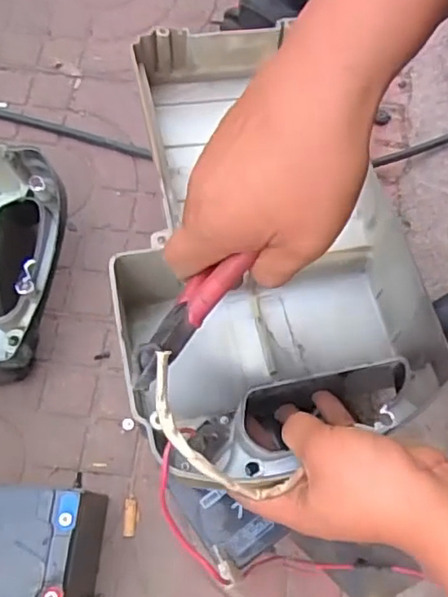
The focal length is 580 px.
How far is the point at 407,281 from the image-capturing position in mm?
435

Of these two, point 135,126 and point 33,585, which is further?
point 135,126

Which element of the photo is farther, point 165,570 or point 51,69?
point 51,69

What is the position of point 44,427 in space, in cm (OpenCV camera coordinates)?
(-16.5, 12.1, 54.9)

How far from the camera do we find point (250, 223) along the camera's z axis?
257 mm

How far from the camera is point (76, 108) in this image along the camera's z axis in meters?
0.692

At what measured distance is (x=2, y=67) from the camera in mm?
713

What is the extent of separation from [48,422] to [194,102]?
327 millimetres

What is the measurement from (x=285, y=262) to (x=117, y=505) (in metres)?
0.349

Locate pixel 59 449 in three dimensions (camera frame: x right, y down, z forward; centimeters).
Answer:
(-15.0, 14.0, 54.3)

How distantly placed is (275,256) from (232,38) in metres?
0.327

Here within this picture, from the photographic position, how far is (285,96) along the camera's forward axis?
244mm

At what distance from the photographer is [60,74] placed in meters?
0.706

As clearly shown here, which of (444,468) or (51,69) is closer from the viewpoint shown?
(444,468)

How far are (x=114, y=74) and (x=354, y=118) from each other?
54.1cm

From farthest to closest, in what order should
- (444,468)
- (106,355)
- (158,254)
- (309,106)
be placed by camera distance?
1. (106,355)
2. (158,254)
3. (444,468)
4. (309,106)

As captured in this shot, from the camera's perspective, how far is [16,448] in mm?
543

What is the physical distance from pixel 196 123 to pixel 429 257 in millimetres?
266

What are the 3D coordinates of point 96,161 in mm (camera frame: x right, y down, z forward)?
(-140, -152, 664)

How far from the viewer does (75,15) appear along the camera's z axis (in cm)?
72.4

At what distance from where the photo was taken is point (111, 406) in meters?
0.557

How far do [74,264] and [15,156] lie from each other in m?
0.119

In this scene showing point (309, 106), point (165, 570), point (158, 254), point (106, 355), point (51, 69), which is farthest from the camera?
point (51, 69)
